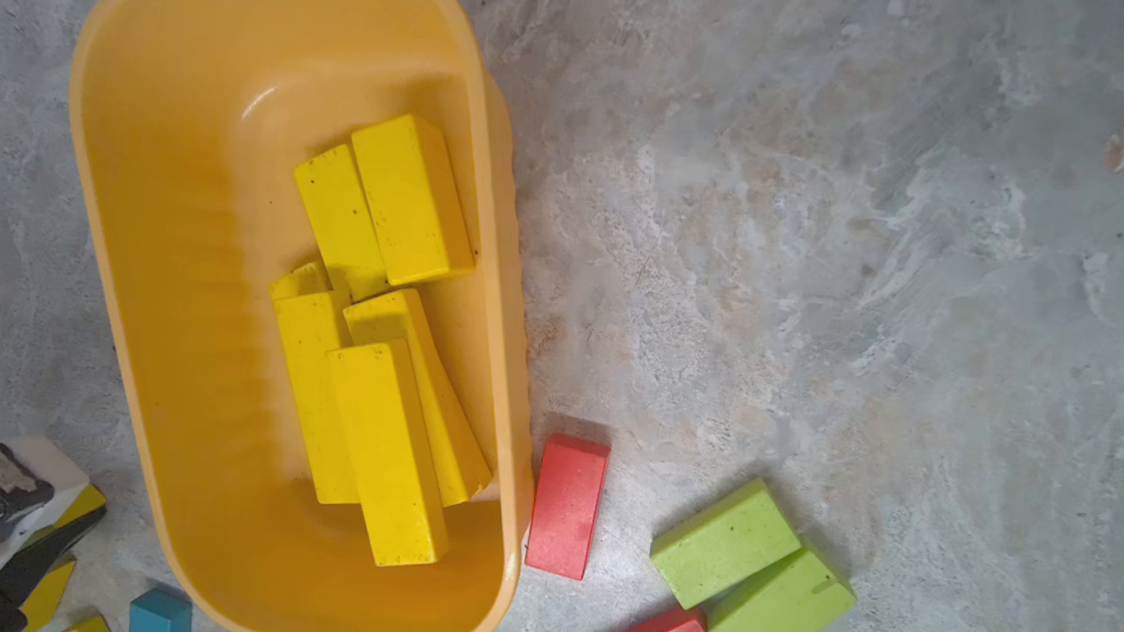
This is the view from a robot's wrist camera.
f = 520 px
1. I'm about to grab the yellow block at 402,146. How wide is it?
roughly 0.035 metres
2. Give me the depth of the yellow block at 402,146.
The camera is 0.205 metres from the yellow block at 402,146.
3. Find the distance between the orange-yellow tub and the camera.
0.215 metres or so.
